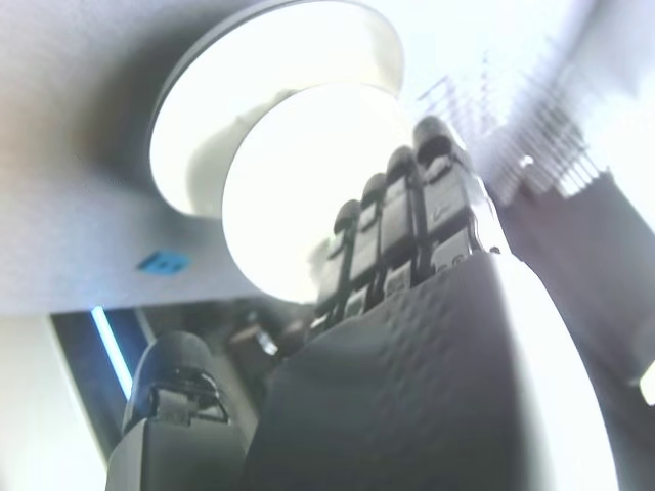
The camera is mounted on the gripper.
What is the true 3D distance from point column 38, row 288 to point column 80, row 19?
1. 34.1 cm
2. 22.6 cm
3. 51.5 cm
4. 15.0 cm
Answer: 2.
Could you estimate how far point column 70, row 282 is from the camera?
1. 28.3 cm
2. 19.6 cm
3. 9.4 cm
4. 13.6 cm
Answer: 1.
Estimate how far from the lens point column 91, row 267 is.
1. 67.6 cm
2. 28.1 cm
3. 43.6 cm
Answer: 2.
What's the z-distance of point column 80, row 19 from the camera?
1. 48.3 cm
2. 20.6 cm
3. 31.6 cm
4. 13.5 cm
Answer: 4.
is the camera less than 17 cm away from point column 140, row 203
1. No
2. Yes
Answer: 1.
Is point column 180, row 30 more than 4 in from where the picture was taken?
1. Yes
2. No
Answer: 1.
